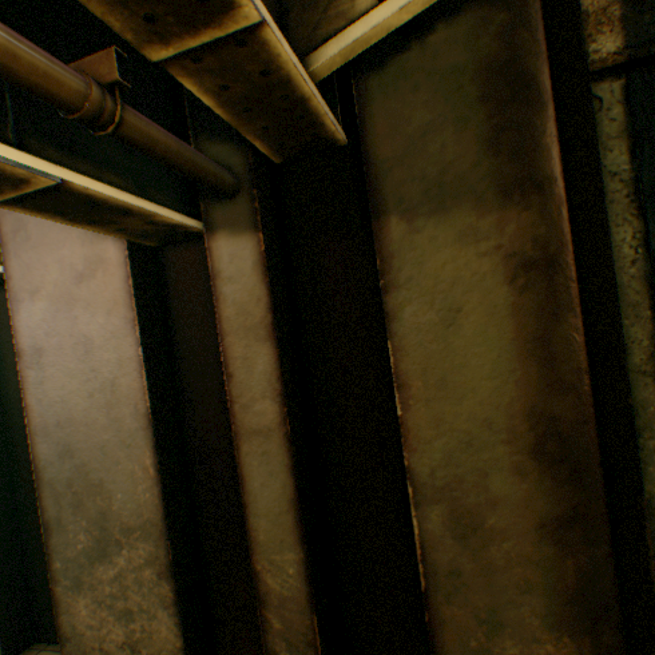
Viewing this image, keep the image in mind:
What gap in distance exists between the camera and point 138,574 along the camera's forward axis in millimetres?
4003

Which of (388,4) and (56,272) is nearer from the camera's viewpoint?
(388,4)

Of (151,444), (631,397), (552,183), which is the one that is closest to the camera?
(552,183)

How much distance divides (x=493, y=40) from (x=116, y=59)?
242cm

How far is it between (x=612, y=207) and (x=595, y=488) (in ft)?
7.46

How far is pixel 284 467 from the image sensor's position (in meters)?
3.52

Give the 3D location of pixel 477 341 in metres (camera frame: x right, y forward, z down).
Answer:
(1.09, 3.05, 0.11)

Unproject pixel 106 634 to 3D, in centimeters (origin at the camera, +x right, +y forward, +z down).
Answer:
(-218, 413, 304)

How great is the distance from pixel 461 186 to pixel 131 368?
3.24 meters

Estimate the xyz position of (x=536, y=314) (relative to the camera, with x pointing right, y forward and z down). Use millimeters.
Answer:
(1458, 2937, -81)

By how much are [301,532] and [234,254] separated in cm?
238

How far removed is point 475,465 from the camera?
10.0ft

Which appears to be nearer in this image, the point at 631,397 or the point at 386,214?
the point at 386,214

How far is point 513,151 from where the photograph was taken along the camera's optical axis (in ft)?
9.80

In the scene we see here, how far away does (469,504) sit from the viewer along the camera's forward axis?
306cm

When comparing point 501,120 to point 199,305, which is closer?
point 501,120

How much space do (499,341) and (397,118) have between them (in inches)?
70.9

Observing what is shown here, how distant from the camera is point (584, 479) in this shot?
289cm

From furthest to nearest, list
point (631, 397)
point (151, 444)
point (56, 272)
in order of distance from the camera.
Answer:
point (56, 272), point (151, 444), point (631, 397)

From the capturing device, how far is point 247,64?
257cm

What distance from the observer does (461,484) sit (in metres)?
3.08

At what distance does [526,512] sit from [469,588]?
73 centimetres

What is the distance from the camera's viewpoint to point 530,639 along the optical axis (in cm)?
293
